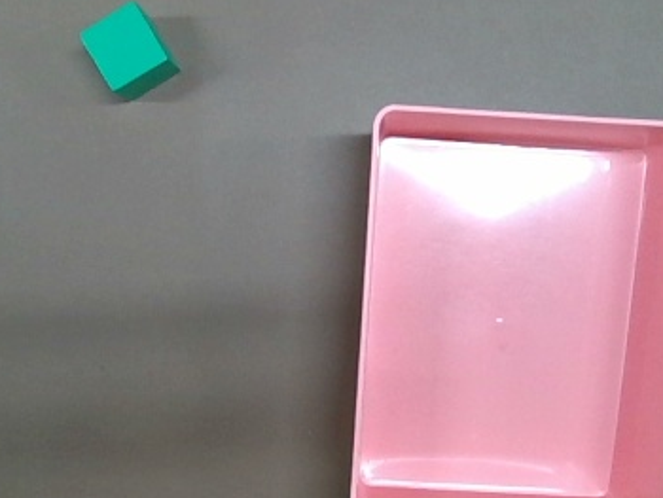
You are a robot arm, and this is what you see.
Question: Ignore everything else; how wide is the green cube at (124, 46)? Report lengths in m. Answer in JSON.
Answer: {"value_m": 0.05}

